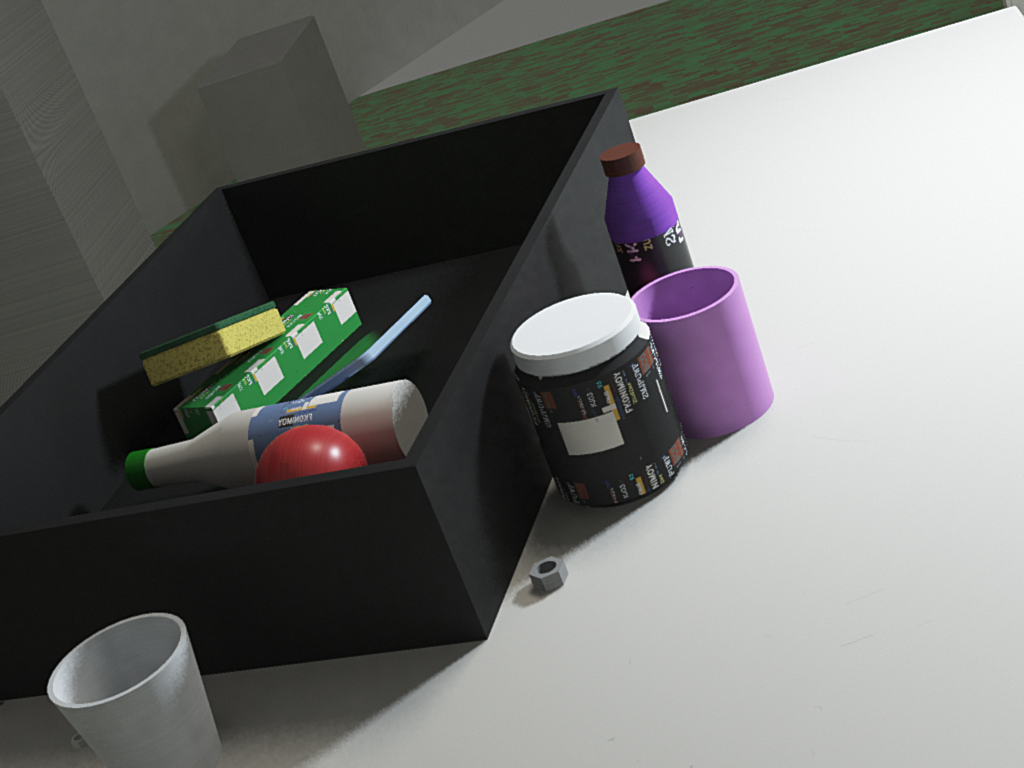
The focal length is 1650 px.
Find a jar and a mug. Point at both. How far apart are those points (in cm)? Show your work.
Jar: at (598, 400), depth ~ 98.7 cm
Mug: at (707, 349), depth ~ 103.5 cm
Offset across the image ~ 7.8 cm
Depth offset = 103.5 - 98.7 = 4.8 cm
Distance = sqrt(offset across the image**2 + depth offset**2) = sqrt(7.8**2 + 4.8**2) = 9.2 cm
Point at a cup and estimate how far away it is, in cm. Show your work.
Pixel: (147, 710)
Opposite edges: (71, 723), (202, 683)
Size in pixels = sqrt((202 - 71)**2 + (723 - 683)**2) = 137 px
True size ~ 7.2 cm
Distance from the camera = focal length * true size / size in pixels = 1650 * 7.2 / 137 = 86.7 cm
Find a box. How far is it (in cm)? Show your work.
Pixel: (272, 361)
Opposite edges: (252, 347), (289, 389)
Size in pixels = sqrt((289 - 252)**2 + (389 - 347)**2) = 56 px
True size ~ 4.7 cm
Distance from the camera = focal length * true size / size in pixels = 1650 * 4.7 / 56 = 138.5 cm
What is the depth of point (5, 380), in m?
2.918
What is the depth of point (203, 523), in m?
0.950
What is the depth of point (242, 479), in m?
1.180
